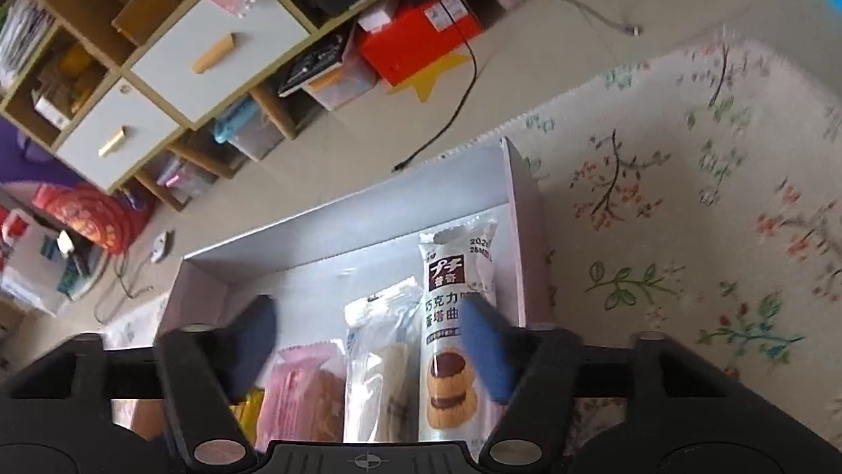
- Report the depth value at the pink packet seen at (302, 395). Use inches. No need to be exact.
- Roughly 9 in.
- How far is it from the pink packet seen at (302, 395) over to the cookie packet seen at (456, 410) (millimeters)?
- Roughly 84 mm.
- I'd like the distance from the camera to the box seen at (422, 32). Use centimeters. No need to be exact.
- Roughly 93 cm.
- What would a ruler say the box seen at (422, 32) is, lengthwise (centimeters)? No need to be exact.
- Roughly 22 cm.
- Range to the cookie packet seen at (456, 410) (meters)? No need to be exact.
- Roughly 0.18 m.
